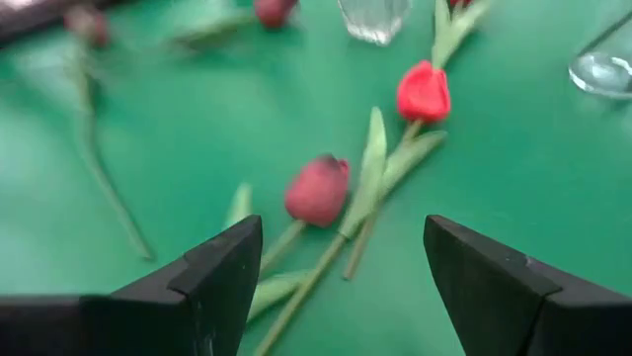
The lateral shift required before the jaws line up with the dull red tulip near 318,190 is 8 mm left.
The lateral shift required before the jaws line up with the bright red tulip near 425,93 is 67 mm right.
Measured along the approach axis, the fingertips are short of the dull red tulip near 318,190 by 76 mm.
On the wrist cam picture, the bright red tulip near 425,93 is away from where the fingers aim, vertically, by 31 mm up.
